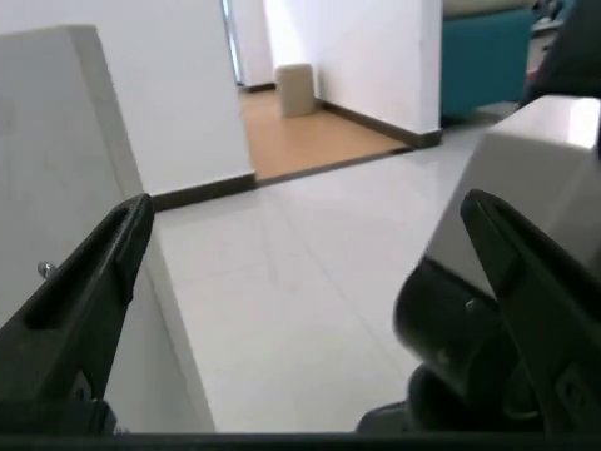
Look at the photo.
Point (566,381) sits 8.7 cm from the camera.
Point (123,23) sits 140.1 cm from the camera.
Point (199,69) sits 153.4 cm from the camera.
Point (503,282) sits 11.0 cm from the camera.
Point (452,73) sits 209.3 cm from the camera.
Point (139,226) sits 11.3 cm from the camera.
